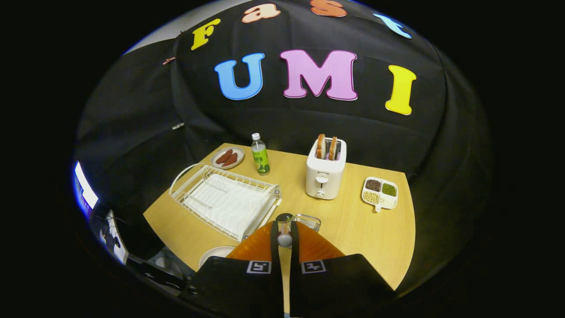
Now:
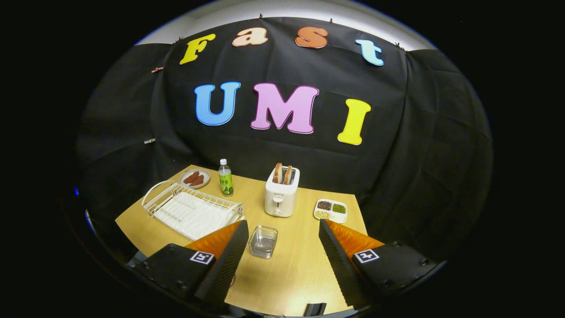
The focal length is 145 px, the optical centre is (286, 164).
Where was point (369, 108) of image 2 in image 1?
[414, 77]
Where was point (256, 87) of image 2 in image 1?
[283, 55]
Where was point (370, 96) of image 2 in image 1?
[412, 65]
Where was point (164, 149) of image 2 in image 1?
[195, 131]
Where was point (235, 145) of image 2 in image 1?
[269, 117]
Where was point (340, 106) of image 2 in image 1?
[384, 72]
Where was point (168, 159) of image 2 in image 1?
[200, 140]
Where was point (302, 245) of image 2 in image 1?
[346, 235]
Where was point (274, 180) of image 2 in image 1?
[317, 155]
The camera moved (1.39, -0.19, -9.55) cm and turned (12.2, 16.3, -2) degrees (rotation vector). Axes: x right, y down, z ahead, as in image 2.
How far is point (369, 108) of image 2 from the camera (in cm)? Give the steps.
Match in image 1: (414, 77)
Lens distortion: too large to triangulate
Depth by eye ≈ 64.4 cm
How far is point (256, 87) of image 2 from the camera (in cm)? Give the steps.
Match in image 1: (283, 55)
Lens distortion: too large to triangulate
Depth by eye ≈ 64.7 cm
